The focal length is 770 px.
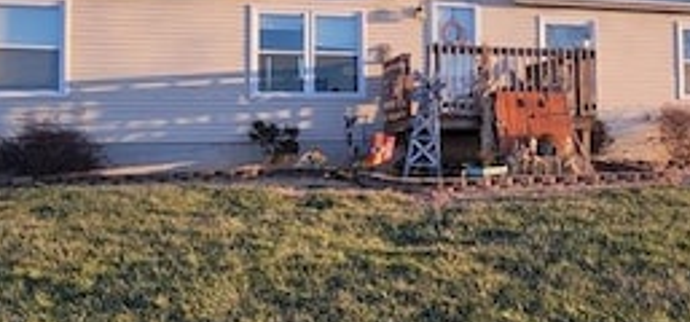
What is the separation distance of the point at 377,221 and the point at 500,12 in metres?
7.01

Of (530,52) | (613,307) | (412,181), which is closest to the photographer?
(613,307)

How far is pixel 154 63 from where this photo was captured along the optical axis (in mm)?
11473

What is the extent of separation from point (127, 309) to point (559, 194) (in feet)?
15.8

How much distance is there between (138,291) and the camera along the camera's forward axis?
4.98 metres

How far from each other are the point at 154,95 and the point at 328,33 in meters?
2.76

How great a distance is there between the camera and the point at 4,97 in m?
11.1

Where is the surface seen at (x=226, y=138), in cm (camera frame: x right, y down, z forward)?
(-172, -36, 1165)

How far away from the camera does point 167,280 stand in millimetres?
5167

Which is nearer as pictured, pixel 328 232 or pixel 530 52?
pixel 328 232

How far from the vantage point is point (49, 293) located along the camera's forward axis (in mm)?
5023

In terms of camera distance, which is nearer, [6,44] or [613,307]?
[613,307]

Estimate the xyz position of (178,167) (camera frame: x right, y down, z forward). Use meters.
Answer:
(-2.37, 0.07, 11.41)

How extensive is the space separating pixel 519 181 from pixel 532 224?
9.00 feet

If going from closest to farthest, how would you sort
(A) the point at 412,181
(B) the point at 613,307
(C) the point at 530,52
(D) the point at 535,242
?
(B) the point at 613,307 < (D) the point at 535,242 < (A) the point at 412,181 < (C) the point at 530,52

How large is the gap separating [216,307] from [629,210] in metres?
4.06

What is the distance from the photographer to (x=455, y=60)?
1111 cm

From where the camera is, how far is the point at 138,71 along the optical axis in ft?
37.5

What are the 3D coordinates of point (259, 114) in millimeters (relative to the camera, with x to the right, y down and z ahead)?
(-1264, -729, 11748)

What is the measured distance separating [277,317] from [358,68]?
315 inches

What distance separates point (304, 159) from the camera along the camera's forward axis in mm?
11451

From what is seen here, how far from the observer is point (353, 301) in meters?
4.64

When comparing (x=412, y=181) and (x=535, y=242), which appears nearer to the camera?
(x=535, y=242)
